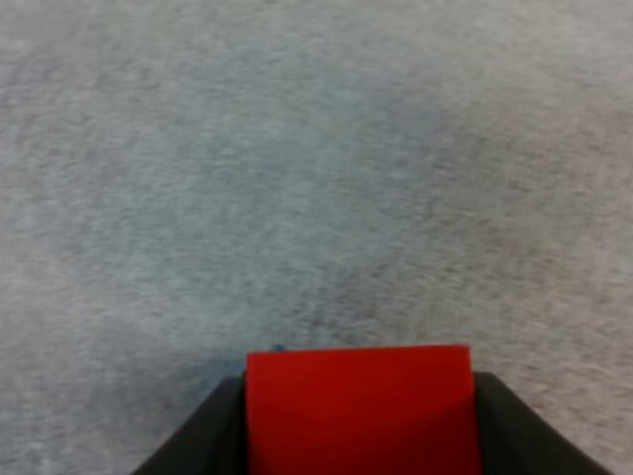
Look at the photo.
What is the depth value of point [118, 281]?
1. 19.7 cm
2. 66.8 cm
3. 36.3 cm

1.

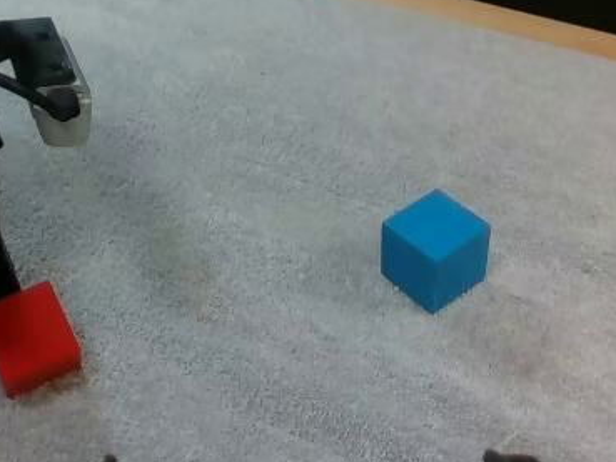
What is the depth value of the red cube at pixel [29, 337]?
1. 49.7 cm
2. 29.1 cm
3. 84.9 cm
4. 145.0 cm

1.

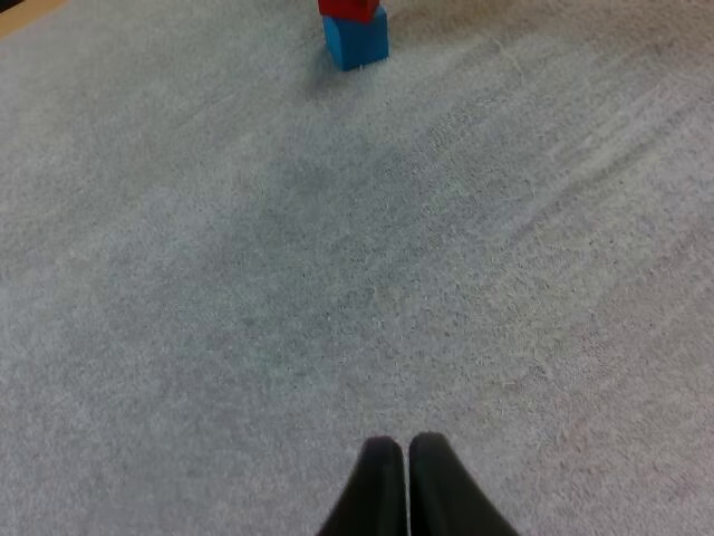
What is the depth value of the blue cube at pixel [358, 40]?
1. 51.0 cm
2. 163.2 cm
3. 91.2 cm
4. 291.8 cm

1.

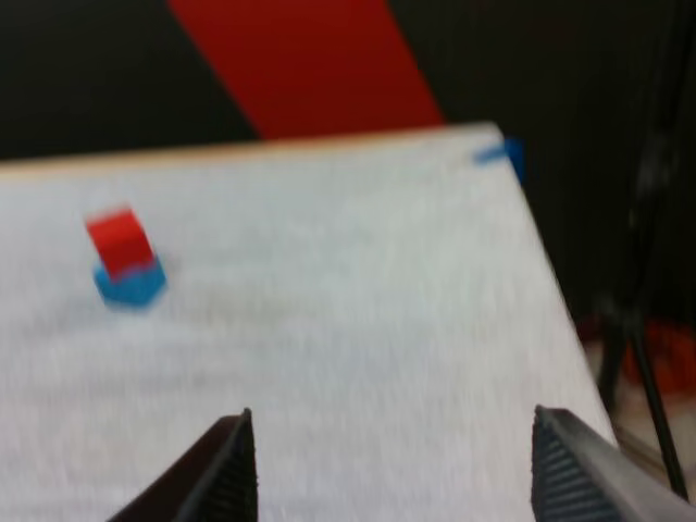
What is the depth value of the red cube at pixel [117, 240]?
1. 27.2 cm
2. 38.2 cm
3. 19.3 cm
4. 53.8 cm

4.

